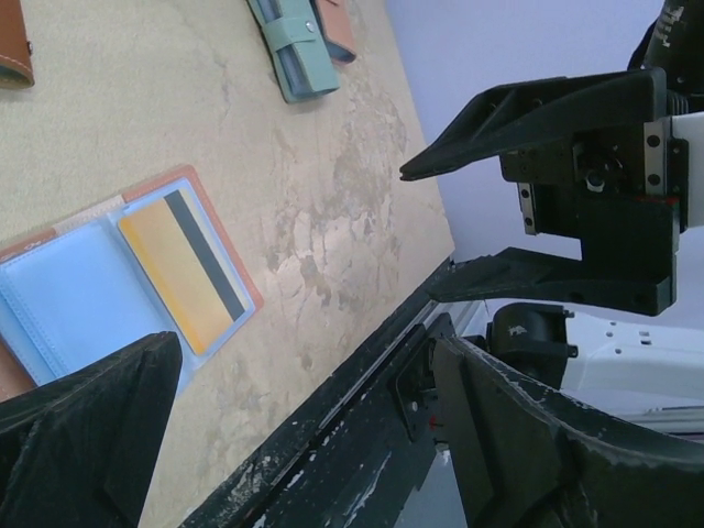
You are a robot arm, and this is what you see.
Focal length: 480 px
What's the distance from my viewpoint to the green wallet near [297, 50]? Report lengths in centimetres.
39.1 cm
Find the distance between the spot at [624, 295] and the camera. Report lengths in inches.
10.3 in
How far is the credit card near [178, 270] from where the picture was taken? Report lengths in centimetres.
26.1 cm
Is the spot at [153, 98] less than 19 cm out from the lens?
no
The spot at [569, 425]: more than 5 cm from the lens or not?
yes
